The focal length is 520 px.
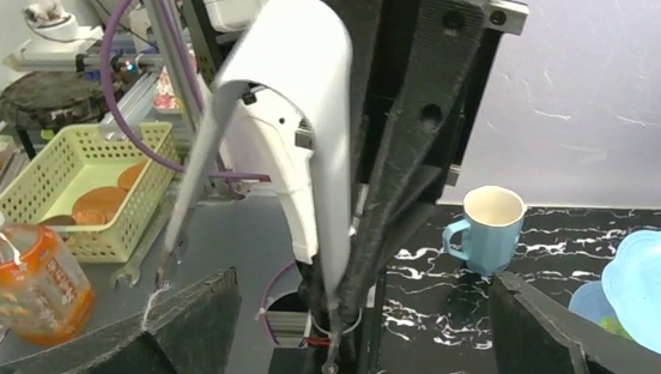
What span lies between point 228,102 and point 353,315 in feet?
0.344

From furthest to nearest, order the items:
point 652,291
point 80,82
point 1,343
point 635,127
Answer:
point 80,82
point 635,127
point 1,343
point 652,291

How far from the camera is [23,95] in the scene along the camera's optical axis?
146.9cm

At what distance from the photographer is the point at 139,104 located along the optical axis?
3.742 feet

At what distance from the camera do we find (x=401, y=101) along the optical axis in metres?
0.185

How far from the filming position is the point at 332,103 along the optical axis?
0.348ft

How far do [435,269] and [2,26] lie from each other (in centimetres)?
261.0

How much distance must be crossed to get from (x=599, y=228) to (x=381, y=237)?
72.1 cm

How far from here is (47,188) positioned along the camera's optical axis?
0.941 metres

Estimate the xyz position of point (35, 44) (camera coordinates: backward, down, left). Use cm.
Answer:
(-134.3, -33.7, 70.1)

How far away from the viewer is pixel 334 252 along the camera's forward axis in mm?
165

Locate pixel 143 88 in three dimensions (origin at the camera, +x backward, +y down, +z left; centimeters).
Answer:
(-121.5, -21.6, 41.1)

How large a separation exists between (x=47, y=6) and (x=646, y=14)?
126.9cm

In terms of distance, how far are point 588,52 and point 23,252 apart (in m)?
0.784

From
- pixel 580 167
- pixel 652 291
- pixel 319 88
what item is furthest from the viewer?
pixel 580 167

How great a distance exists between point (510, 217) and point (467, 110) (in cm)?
50.0

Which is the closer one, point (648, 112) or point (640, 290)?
point (640, 290)

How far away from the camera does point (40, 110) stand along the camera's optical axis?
1.398 m

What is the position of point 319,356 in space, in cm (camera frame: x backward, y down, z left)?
(-65.6, 21.6, 1.4)

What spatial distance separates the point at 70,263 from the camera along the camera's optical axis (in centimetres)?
71.3

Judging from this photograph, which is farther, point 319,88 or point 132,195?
point 132,195

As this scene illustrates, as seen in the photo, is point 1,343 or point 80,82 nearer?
point 1,343

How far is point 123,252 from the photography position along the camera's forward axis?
819 millimetres
